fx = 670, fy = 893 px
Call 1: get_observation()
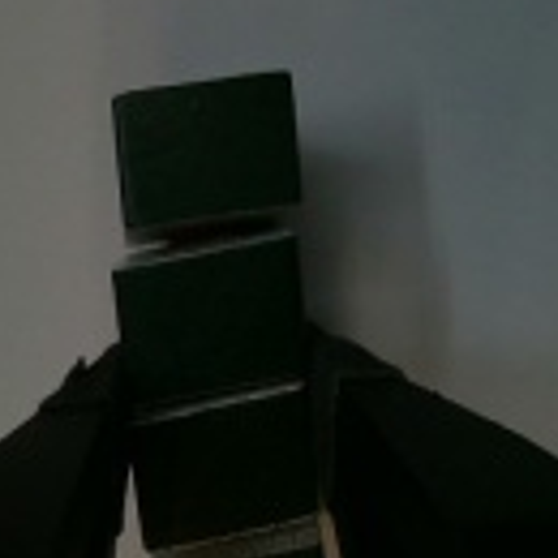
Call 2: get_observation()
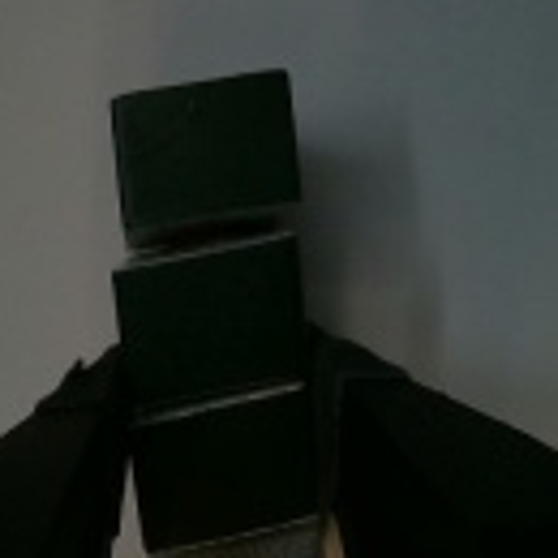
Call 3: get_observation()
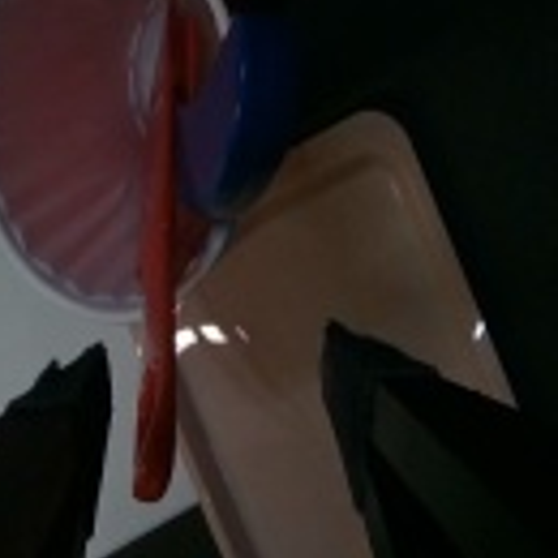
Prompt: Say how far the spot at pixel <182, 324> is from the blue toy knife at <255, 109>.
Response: 18.1 centimeters

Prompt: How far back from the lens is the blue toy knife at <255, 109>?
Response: 14.1 centimeters

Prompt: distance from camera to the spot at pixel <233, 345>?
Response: 30.8 centimeters

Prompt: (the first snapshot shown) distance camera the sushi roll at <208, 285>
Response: 11.6 centimeters

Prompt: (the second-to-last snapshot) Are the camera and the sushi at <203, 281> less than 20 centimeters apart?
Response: yes

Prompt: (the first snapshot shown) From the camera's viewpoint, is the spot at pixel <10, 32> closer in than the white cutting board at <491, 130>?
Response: no

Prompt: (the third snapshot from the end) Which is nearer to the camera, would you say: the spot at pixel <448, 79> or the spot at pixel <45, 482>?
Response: the spot at pixel <45, 482>

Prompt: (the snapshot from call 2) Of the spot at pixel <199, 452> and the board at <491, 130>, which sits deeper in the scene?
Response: the board at <491, 130>

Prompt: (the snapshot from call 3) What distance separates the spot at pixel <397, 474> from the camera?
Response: 12.4 centimeters

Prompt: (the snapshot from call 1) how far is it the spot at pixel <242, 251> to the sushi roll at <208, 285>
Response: 0.7 centimeters

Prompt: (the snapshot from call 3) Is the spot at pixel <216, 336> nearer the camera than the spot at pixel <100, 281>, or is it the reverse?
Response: the spot at pixel <100, 281>

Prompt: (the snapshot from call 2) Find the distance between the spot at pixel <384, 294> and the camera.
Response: 15.4 centimeters

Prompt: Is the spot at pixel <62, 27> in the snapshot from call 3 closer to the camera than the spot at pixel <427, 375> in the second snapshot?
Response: no

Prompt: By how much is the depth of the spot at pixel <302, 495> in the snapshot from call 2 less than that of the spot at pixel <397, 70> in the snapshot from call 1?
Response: 3.5 centimeters

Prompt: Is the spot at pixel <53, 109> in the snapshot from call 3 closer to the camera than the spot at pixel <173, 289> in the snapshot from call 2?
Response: no

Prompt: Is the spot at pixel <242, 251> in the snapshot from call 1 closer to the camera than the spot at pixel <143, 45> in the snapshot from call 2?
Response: yes

